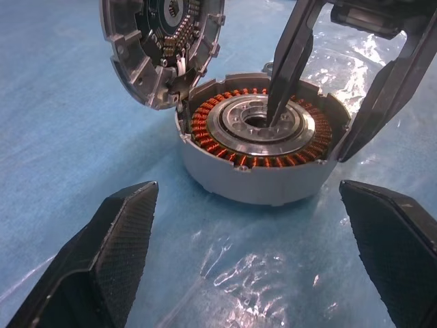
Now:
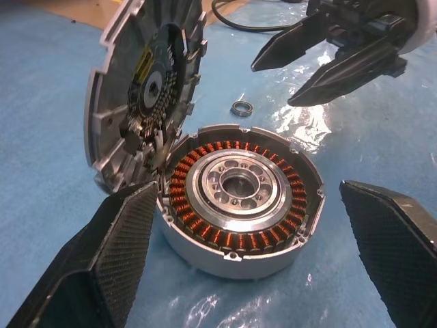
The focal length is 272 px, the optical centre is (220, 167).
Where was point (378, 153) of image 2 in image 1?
[418, 120]
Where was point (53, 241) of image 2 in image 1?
[84, 173]
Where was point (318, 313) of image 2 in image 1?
[341, 261]
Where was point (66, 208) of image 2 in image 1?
[97, 145]
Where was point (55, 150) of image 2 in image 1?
[89, 95]
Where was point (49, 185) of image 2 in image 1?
[82, 125]
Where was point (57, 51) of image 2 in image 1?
[93, 8]
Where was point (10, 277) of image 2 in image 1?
[46, 199]
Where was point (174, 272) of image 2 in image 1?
[198, 209]
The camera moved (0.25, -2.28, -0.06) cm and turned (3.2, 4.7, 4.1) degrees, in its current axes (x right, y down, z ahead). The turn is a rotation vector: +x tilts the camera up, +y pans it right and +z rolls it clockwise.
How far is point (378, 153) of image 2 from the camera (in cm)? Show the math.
In image 1: (418, 120)
Lens distortion: small
Corrected for the turn = (418, 120) rotated by (-3.2, -4.7, -4.1) degrees = (381, 125)
Shift in y = 125 − 153 = -28 px
Pixels from centre = 125 − 167 = -42 px
Depth = (focal length × move down − pixels from centre × move ahead) ÷ shift = (272 × (-2.28) − (-42) × (-0.06)) ÷ (-28) = (-620.16 − 2.52) ÷ (-28) = -622.68 ÷ (-28) = 22.2 cm
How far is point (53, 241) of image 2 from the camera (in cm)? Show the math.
In image 1: (84, 173)
Lens distortion: small
Corrected for the turn = (84, 173) rotated by (-3.2, -4.7, -4.1) degrees = (56, 200)
Shift in y = 200 − 241 = -41 px
Pixels from centre = 200 − 167 = 33 px
Depth = (focal length × move down − pixels from centre × move ahead) ÷ shift = (272 × (-2.28) − 33 × (-0.06)) ÷ (-41) = (-620.16 − (-1.98)) ÷ (-41) = -618.18 ÷ (-41) = 15.1 cm
